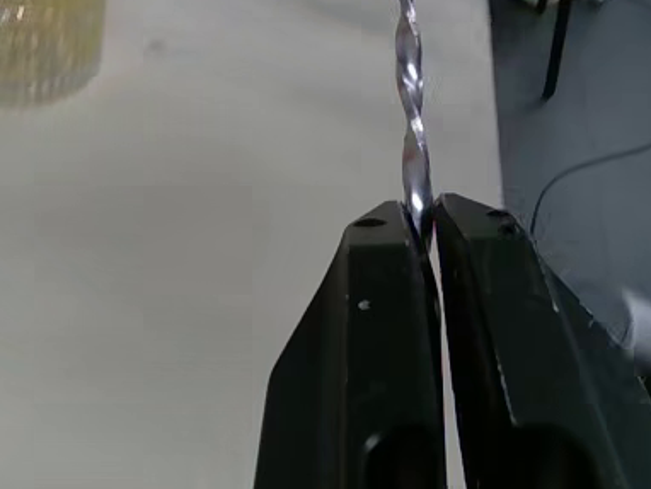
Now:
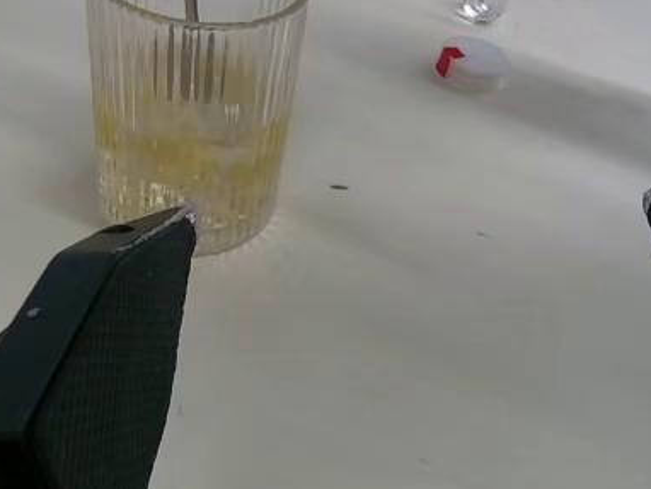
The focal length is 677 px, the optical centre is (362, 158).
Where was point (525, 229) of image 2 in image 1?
[332, 84]
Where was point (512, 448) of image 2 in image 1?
[322, 248]
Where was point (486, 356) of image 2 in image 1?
[299, 182]
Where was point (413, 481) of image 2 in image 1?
[239, 275]
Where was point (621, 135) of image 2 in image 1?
[416, 11]
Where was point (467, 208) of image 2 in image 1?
[281, 67]
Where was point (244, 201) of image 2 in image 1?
[67, 50]
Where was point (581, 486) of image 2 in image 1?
hidden
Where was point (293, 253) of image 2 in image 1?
[118, 103]
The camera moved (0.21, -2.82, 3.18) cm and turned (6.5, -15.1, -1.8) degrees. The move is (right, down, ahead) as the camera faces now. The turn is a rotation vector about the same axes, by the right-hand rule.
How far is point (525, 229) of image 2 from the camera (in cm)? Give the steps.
In image 1: (332, 84)
Lens distortion: small
Without the rotation = (332, 84) rotated by (-6.5, 15.1, 1.8) degrees = (514, 163)
Disparity in y = 163 − 229 = -66 px
Pixels from centre = 163 − 158 = 5 px
Depth = (focal length × move down − pixels from centre × move ahead) / disparity = (677 × (-2.82) − 5 × 3.18) / (-66) = (-1909.14 − 15.9) / (-66) = -1925.04 / (-66) = 29.2 cm
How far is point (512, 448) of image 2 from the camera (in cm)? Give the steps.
In image 1: (322, 248)
Lens distortion: small
Without the rotation = (322, 248) rotated by (-6.5, 15.1, 1.8) degrees = (499, 332)
Disparity in y = 332 − 448 = -116 px
Pixels from centre = 332 − 158 = 174 px
Depth = (focal length × move down − pixels from centre × move ahead) / disparity = (677 × (-2.82) − 174 × 3.18) / (-116) = (-1909.14 − 553.32) / (-116) = -2462.46 / (-116) = 21.2 cm
